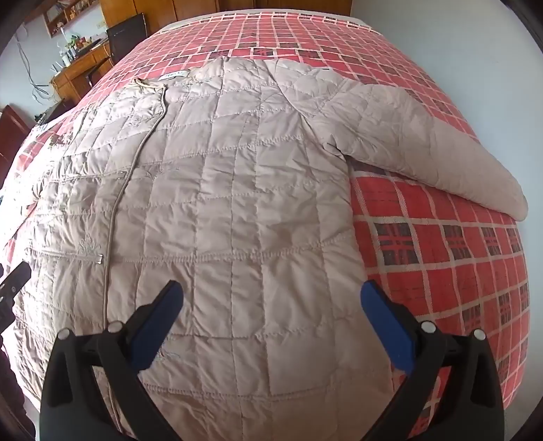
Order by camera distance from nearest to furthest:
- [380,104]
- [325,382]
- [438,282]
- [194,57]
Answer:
[325,382] < [438,282] < [380,104] < [194,57]

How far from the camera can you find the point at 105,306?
0.144 meters

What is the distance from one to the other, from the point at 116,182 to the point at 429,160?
38.1 centimetres

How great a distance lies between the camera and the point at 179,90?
27.2 cm

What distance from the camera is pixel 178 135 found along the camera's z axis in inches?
8.93

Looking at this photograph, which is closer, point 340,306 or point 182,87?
point 340,306

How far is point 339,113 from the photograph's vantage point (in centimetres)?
22.8

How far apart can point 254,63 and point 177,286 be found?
0.358m

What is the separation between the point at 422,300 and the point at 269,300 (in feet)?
0.471

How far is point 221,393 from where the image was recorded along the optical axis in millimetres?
119

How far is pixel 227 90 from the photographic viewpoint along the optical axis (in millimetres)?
261

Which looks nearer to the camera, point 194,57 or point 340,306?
point 340,306

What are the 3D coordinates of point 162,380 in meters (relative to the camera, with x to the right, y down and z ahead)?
(-0.088, 0.129, 0.121)

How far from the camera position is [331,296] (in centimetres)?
14.4

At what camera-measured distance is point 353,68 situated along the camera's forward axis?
0.323 meters

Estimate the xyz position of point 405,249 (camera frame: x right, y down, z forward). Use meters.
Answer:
(0.129, 0.027, 0.176)

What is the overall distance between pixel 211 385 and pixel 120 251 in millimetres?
146

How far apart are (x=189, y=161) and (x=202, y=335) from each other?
0.167m

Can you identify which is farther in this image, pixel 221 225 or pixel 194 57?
pixel 194 57

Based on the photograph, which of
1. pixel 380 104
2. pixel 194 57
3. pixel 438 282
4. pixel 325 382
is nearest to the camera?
pixel 325 382

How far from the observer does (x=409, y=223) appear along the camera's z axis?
7.35 inches

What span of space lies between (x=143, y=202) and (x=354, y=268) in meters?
0.202

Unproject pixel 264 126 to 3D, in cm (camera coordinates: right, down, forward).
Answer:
(-0.7, -10.3, 22.1)
